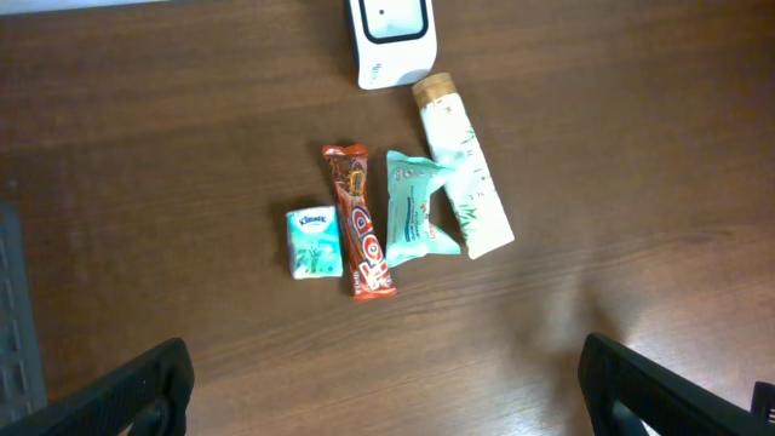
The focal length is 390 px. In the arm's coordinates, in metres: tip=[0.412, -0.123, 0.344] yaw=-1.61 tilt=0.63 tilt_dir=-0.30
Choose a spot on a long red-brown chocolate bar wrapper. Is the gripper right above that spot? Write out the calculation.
Long red-brown chocolate bar wrapper: at (372, 282)
Going straight down, the gripper lands at: (330, 294)
Offset right in the picture ≈ 0.043 m
Offset up in the picture ≈ 0.014 m
Picture right, in the arm's axes = (cos(yaw), sin(yaw)) = (cos(-1.61), sin(-1.61)) = (-0.039, -0.999)
Picture up, in the arm's axes = (-sin(yaw), cos(yaw)) = (0.999, -0.039)
Move = offset right * picture right + offset up * picture up = 0.043 * (-0.039, -0.999) + 0.014 * (0.999, -0.039) = (0.012, -0.044) m
Goal = tip + move = (0.412, -0.123) + (0.012, -0.044) = (0.424, -0.167) m
Length of the move = sqrt(0.012^2 + (-0.044)^2) = 0.046 m
Lined up (within 0.02 m)? 0.046 >= 0.02, so no
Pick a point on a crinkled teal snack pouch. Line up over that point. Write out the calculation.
Crinkled teal snack pouch: at (418, 176)
Going straight down, the gripper lands at: (330, 294)
Offset right in the picture ≈ 0.087 m
Offset up in the picture ≈ 0.127 m
Picture right, in the arm's axes = (cos(yaw), sin(yaw)) = (cos(-1.61), sin(-1.61)) = (-0.039, -0.999)
Picture up, in the arm's axes = (-sin(yaw), cos(yaw)) = (0.999, -0.039)
Move = offset right * picture right + offset up * picture up = 0.087 * (-0.039, -0.999) + 0.127 * (0.999, -0.039) = (0.123, -0.092) m
Goal = tip + move = (0.412, -0.123) + (0.123, -0.092) = (0.535, -0.215) m
Length of the move = sqrt(0.123^2 + (-0.092)^2) = 0.154 m
Lined up before the move (within 0.02 m)? 0.154 >= 0.02, so no
